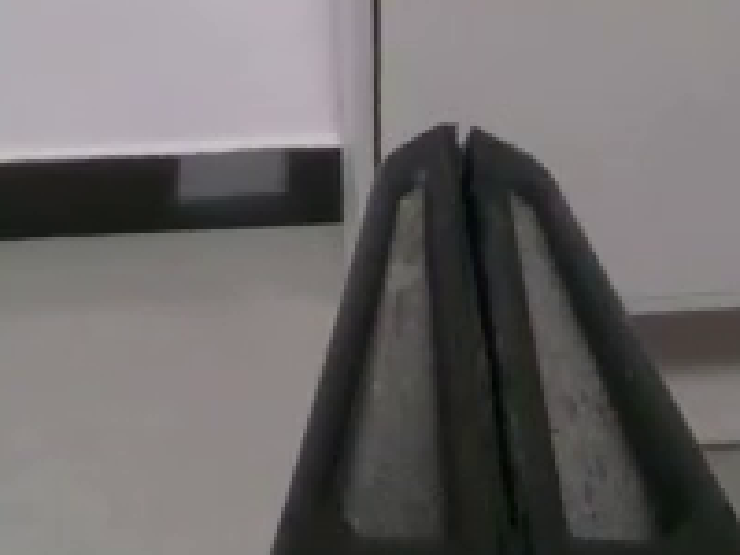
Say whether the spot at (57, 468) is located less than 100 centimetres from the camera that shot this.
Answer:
yes
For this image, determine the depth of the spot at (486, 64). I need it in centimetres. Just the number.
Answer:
47.0
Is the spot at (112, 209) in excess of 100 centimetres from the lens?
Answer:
no
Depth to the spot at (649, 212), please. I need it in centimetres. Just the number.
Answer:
53.1
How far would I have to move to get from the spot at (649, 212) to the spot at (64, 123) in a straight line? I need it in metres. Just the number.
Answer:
0.358
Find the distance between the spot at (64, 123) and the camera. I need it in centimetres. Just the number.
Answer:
71.0
